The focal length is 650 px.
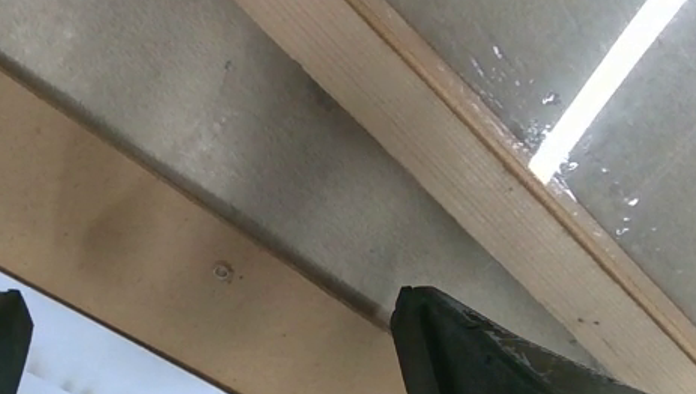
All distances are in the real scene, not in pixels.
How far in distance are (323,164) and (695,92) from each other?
80mm

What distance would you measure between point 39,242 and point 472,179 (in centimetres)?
10.9

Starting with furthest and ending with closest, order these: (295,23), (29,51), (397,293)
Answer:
(397,293)
(29,51)
(295,23)

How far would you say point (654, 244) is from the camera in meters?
0.162

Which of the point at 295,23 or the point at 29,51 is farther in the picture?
the point at 29,51

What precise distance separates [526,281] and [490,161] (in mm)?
28

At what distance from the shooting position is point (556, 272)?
0.469 feet

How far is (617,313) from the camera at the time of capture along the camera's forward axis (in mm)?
148

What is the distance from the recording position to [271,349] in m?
0.171

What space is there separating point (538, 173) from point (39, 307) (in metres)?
0.132

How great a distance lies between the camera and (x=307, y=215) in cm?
15.9

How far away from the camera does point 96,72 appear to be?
14.5 centimetres

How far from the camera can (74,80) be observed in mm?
146

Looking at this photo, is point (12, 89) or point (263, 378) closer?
point (12, 89)

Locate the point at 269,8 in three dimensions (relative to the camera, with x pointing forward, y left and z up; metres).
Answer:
(0.122, 0.015, 0.036)

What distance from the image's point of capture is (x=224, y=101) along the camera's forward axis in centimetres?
14.8

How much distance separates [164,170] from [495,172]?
77 millimetres

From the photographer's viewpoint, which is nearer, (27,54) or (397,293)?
(27,54)

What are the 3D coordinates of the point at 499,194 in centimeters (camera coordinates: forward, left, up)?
(13.6, -3.0, 0.0)

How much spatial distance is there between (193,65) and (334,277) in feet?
0.208

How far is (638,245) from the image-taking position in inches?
6.37

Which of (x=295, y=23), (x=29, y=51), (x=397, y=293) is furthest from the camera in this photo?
(x=397, y=293)

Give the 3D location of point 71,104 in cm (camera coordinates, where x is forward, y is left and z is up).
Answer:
(14.9, 6.7, 2.3)
